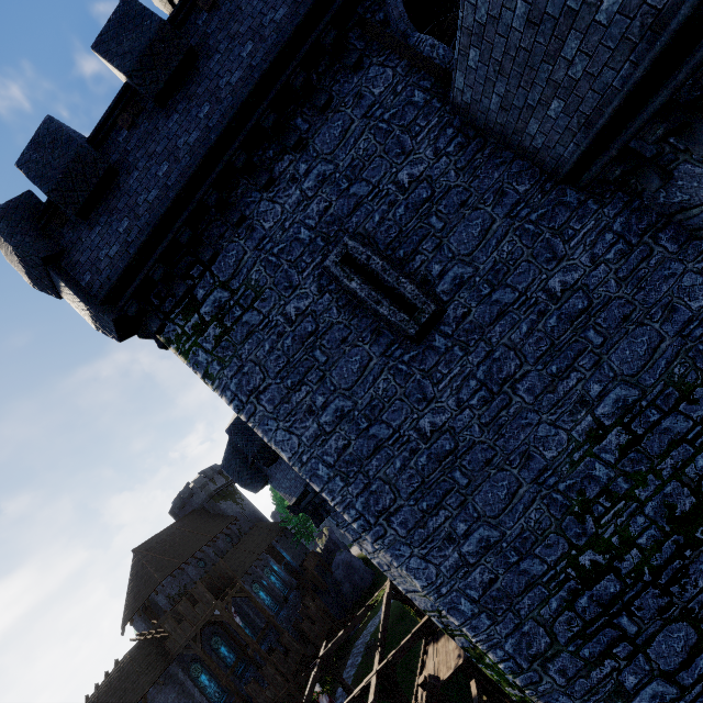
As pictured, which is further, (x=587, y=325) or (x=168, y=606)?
(x=168, y=606)

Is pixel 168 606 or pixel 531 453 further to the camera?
pixel 168 606

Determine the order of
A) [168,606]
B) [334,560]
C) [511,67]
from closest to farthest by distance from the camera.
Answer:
[511,67] < [168,606] < [334,560]

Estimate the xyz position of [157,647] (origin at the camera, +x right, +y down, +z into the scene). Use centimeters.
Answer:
(-1627, 2484, 2950)

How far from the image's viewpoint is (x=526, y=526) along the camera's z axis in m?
6.40

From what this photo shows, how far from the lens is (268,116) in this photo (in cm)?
727

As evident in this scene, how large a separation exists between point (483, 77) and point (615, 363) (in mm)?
5275

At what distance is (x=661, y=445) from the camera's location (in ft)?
19.8

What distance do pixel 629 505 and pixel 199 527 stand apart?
52.6 metres

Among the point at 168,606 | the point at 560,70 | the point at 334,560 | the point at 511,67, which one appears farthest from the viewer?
the point at 334,560

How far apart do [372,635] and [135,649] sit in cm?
1997

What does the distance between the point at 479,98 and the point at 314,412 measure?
6.47 meters

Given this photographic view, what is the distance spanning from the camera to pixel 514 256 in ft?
21.6

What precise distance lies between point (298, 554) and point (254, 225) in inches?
2077

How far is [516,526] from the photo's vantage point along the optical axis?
6.43 m

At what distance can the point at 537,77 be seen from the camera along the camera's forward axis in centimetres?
497

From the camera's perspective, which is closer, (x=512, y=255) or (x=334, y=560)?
(x=512, y=255)

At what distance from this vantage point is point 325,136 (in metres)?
7.37

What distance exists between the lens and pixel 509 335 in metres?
6.55

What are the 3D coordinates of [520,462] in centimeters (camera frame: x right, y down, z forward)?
(310, 205, 645)

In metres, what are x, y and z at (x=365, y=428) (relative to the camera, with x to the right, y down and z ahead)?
(0.27, 1.55, 7.03)

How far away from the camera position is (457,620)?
671cm

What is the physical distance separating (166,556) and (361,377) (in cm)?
4582
